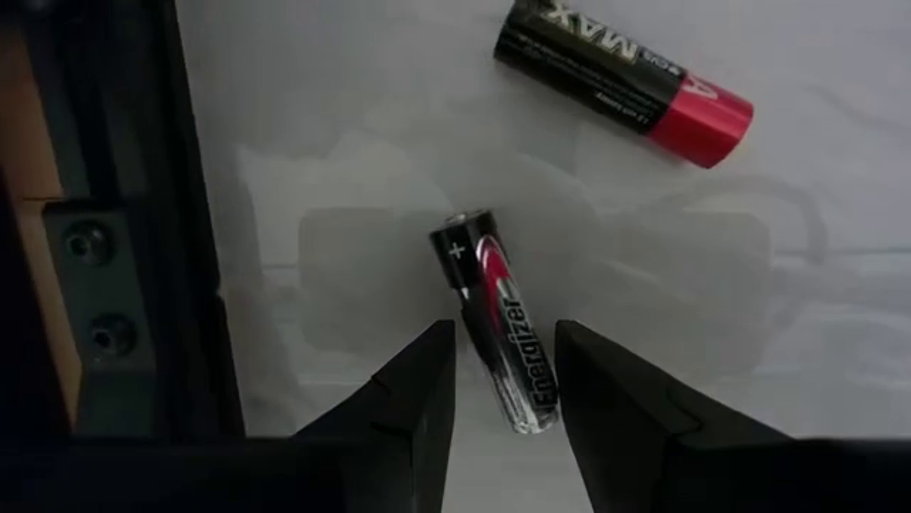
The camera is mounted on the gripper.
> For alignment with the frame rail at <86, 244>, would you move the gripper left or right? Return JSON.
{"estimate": "left"}
